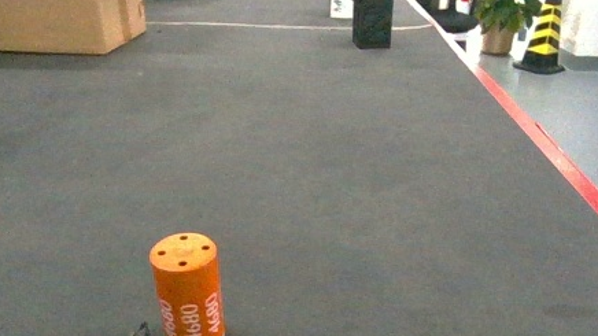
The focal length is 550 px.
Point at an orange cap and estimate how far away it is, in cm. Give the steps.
Pixel: (188, 296)
Edge pixels: (158, 301), (221, 289)
Apparent size = sqrt((221 - 158)**2 + (301 - 289)**2) = 64 px
Actual size ~ 4.3 cm
Distance from the camera = focal length * actual size / apparent size = 550 * 4.3 / 64 = 37.0 cm
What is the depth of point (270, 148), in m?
0.750
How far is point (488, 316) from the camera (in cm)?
44.9
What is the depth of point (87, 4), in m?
1.097
